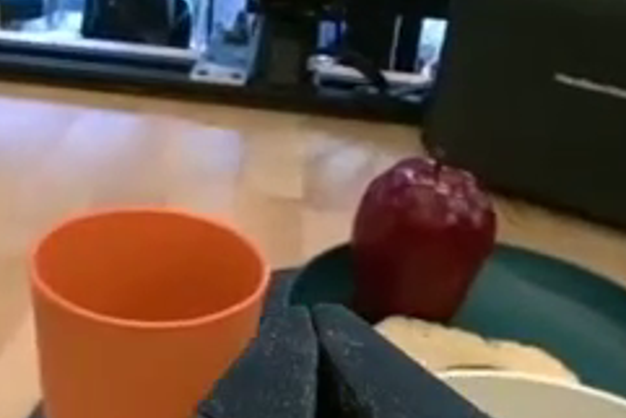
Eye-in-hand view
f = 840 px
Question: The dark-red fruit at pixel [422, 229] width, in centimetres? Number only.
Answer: 6.7

